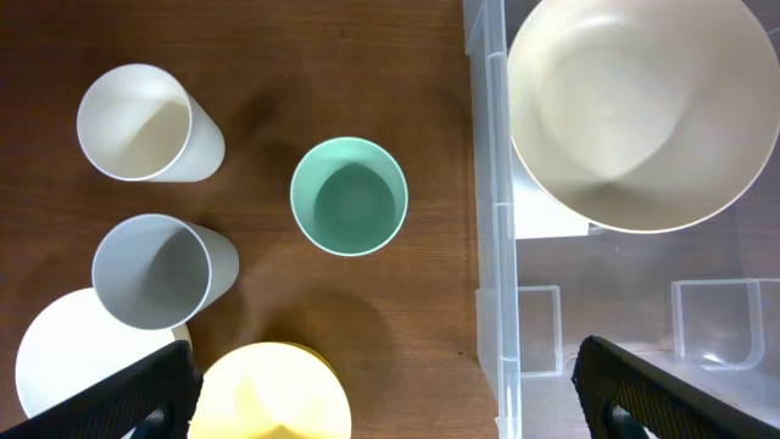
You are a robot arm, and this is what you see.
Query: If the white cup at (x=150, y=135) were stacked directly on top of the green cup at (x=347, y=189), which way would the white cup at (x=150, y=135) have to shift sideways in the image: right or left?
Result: right
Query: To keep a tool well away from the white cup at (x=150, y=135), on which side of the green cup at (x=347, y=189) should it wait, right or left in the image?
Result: right
